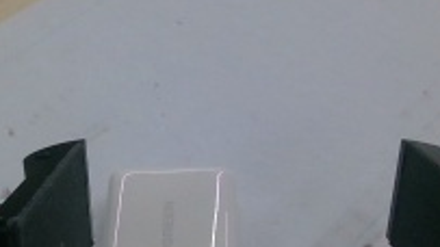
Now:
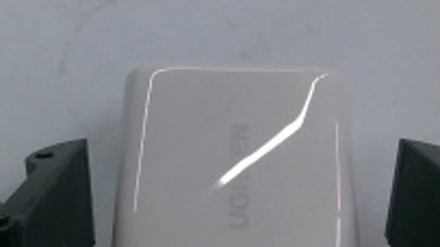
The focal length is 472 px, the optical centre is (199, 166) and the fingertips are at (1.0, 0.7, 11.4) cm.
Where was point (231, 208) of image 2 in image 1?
[163, 246]
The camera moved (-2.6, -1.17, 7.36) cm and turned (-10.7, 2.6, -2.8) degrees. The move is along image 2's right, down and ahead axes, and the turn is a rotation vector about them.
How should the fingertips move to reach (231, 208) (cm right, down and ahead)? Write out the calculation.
Match in image 1: (163, 246)
Lens distortion: small
Without the rotation = (163, 246) rotated by (10.7, -2.6, 2.8) degrees = (140, 155)
Parallax in x = 140 - 231 = -91 px
Pixels from centre = 140 - 199 = -59 px
Depth = (focal length * move right - pixels from centre * move ahead) / parallax = (472 * (-2.6) - (-59) * 7.36) / (-91) = (-1227.2 - (-434.24)) / (-91) = -792.96 / (-91) = 8.7 cm
Right of the camera = (x - centre x) * depth / focal length = (231 - 199) * 8.7 / 472 = 0.6 cm
Down from the camera = (y - centre y) * depth / focal length = (208 - 166) * 8.7 / 472 = 0.8 cm
From the fingertips = (right, down, depth) - fingertips = (0.6, 0.8, 8.7) - (1.0, 0.7, 11.4) = (-0.4, 0.1, -2.7) cm
Between the fingers? yes
